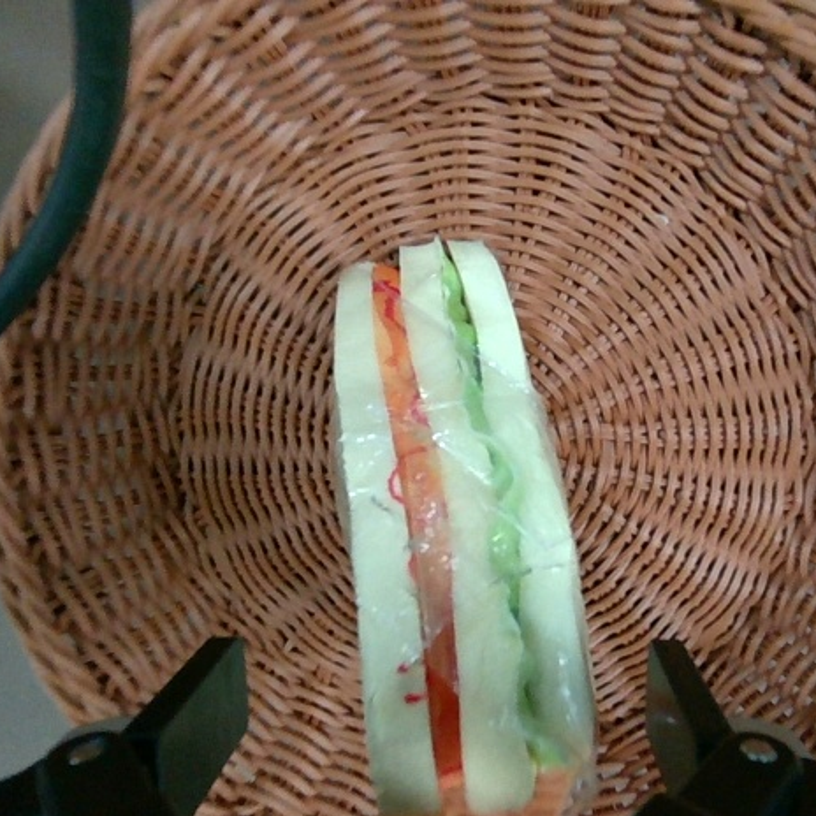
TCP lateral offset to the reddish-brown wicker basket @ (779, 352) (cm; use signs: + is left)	-10
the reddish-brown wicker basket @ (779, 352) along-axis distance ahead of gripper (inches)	3
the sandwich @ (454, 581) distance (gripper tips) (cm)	3
